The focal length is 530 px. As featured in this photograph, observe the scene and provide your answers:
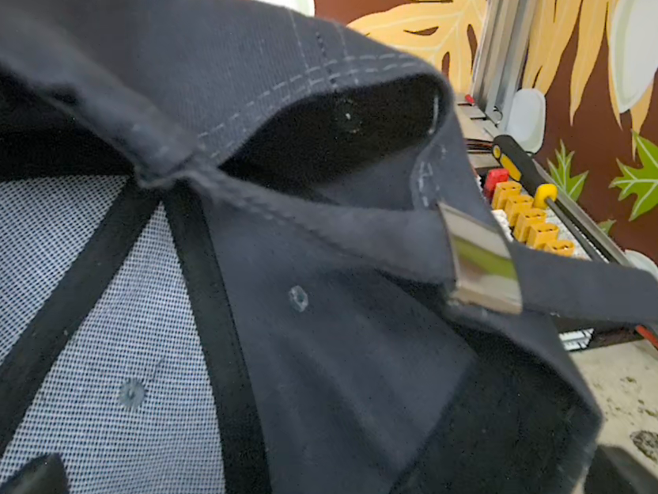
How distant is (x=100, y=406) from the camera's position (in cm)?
18.2

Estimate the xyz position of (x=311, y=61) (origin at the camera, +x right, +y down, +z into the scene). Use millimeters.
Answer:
(-4, -38, 113)

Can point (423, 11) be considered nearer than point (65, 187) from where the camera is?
No

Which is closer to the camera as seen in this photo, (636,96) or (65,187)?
(65,187)

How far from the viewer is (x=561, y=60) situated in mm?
460

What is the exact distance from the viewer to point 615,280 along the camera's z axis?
0.446 ft

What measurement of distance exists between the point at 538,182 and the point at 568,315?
23.5 centimetres

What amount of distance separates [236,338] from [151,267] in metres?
0.039

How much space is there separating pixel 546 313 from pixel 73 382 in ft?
0.489

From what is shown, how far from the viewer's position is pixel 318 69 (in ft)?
0.366

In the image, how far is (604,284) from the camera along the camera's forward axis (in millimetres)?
133

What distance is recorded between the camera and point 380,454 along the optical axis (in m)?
0.169

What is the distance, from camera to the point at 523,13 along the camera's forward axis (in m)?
0.486

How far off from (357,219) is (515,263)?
41 millimetres

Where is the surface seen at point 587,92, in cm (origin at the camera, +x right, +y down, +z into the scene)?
(21.5, -12.2, 43.4)

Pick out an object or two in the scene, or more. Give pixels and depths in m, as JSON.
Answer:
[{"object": "metal buckle", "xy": [480, 266], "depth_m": 0.105}, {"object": "back strap", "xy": [357, 233], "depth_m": 0.091}]

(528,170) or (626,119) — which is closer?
(528,170)

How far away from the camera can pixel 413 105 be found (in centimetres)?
11.4
